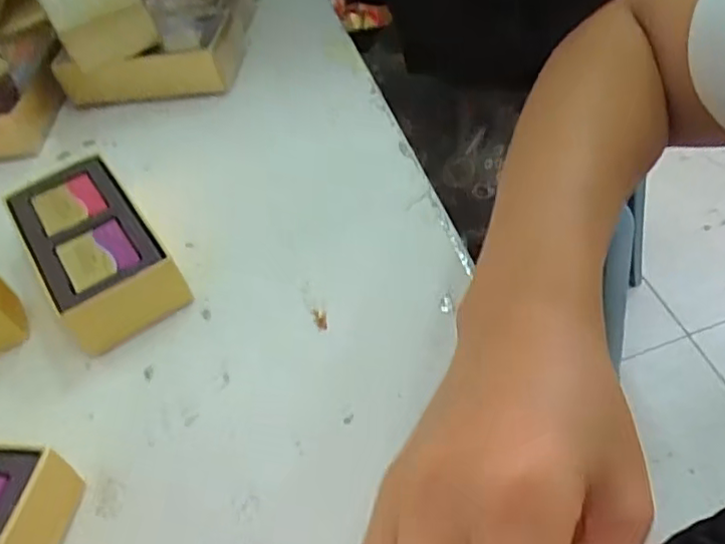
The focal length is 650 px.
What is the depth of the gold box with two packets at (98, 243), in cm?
33.6
